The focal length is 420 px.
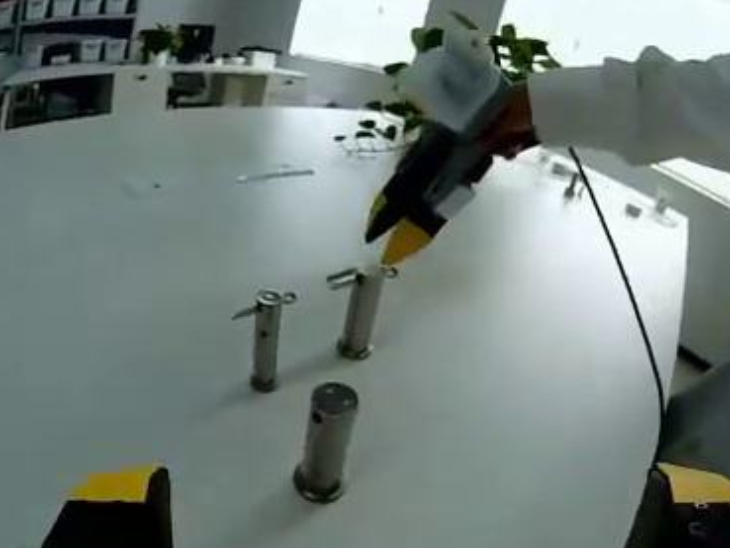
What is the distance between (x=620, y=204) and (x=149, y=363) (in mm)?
1337

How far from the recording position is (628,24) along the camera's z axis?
1.790 meters

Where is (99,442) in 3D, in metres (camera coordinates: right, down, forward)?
(-0.144, 0.087, 0.179)

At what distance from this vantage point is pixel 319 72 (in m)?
3.730

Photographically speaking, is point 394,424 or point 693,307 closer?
point 394,424

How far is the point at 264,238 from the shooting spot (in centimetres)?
41.9

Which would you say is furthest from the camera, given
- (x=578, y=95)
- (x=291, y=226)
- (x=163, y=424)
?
(x=291, y=226)

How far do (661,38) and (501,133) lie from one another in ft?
7.987

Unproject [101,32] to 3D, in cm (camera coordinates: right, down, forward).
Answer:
(-318.9, -288.2, 365.6)

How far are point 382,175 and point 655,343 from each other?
0.513 metres

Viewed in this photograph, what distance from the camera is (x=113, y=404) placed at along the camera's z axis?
0.664ft

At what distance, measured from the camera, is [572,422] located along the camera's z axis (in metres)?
0.262

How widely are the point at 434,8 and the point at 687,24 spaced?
5.828 ft

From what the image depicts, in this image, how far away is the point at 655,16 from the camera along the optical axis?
1.651 meters

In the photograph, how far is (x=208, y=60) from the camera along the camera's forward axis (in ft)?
10.760

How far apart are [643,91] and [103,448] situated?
16.34 inches

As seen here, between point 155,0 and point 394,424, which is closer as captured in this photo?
point 394,424

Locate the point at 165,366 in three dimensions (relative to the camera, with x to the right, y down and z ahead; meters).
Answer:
(-0.127, 0.057, 0.240)

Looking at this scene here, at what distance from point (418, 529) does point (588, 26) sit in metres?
2.765

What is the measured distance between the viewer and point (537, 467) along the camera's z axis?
221 millimetres

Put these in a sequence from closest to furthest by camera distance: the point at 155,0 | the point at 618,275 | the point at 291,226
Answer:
the point at 291,226
the point at 618,275
the point at 155,0

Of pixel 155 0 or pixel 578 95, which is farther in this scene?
pixel 155 0

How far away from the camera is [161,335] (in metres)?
0.263
